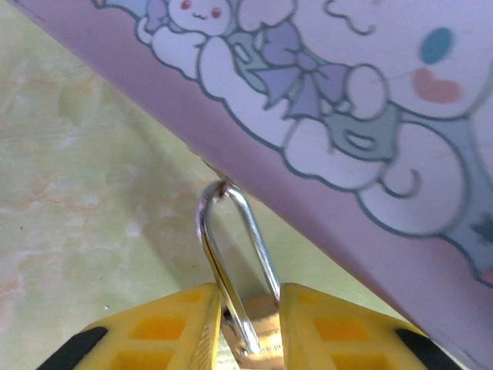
Give me the in-plane correction for aiming the gripper at the padlock at (x=250, y=327). In centimetres, please. Return JSON. Positive means right and down.
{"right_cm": 0.0, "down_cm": 2.8}
